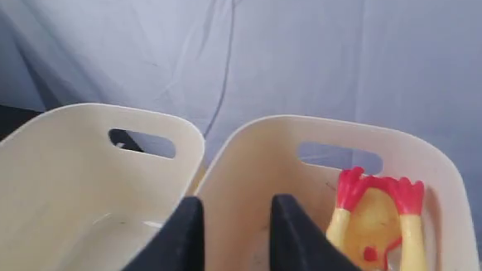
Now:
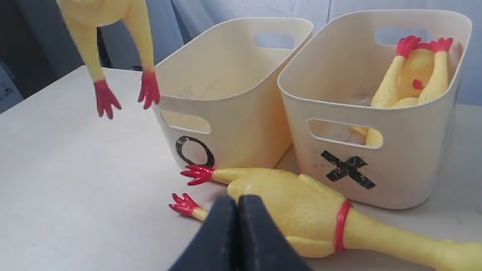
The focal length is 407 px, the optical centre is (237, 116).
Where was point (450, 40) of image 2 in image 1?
[421, 186]
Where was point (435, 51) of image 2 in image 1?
[399, 207]
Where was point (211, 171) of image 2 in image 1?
out of view
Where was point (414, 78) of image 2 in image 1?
[365, 244]
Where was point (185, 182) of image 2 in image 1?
out of view
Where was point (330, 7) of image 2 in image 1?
[227, 72]
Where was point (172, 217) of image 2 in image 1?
out of view
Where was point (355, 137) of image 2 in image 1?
out of view
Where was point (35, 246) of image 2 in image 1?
out of view
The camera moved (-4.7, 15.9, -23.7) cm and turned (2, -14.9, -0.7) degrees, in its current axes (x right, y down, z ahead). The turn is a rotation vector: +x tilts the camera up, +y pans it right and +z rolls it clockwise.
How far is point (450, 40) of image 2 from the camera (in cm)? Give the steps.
Same point in image 1: (421, 186)
Lens distortion: small
Without the rotation = (421, 186) rotated by (-2, 14.9, 0.7) degrees = (570, 218)
Parallax in y = 218 - 40 = 178 px
Pixels from centre = 218 - 116 = 102 px
Depth = (focal length × move down - pixels from centre × move ahead) / parallax = (407 × 15.9 - 102 × (-23.7)) / 178 = (6471.3 - (-2417.4)) / 178 = 8888.7 / 178 = 49.9 cm
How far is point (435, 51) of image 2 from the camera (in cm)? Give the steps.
Same point in image 1: (399, 207)
Lens distortion: small
Without the rotation = (399, 207) rotated by (-2, 14.9, 0.7) degrees = (540, 241)
Parallax in y = 241 - 51 = 190 px
Pixels from centre = 241 - 116 = 125 px
Depth = (focal length × move down - pixels from centre × move ahead) / parallax = (407 × 15.9 - 125 × (-23.7)) / 190 = (6471.3 - (-2962.5)) / 190 = 9433.8 / 190 = 49.7 cm
